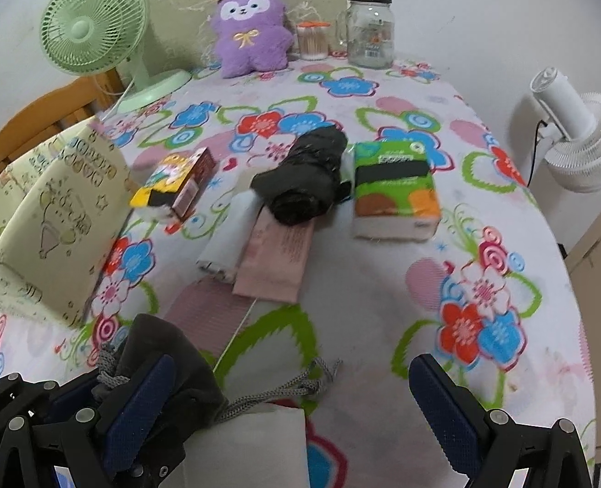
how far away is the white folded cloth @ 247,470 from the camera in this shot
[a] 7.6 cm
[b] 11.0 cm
[b] 11.0 cm
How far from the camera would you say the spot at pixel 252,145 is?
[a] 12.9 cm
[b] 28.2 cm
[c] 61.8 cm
[b] 28.2 cm
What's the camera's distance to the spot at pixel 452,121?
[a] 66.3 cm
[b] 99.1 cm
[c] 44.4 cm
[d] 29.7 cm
[d] 29.7 cm
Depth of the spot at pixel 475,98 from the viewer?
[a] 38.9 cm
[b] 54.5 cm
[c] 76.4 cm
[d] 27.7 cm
[b] 54.5 cm
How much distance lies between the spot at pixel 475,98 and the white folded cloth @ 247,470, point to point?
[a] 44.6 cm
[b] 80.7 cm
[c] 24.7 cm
[b] 80.7 cm
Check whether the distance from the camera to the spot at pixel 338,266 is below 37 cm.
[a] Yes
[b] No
[a] Yes
